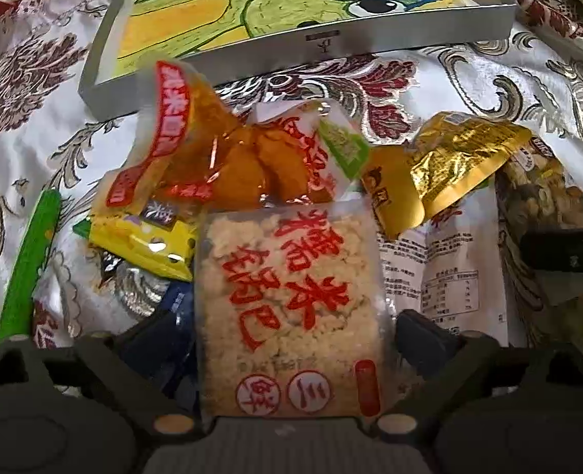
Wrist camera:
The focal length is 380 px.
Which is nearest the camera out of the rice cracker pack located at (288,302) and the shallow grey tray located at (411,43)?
rice cracker pack
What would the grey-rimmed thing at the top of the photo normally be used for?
It looks like a tray, which is normally used for holding or carrying things.
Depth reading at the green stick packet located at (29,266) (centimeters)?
17.1
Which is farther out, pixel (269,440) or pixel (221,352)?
pixel (221,352)
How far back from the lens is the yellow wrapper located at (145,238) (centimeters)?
16.0
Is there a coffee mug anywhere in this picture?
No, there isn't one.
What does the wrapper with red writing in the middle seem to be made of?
It seems to be made of thin, clear plastic.
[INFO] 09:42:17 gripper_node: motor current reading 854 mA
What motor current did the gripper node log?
854 mA
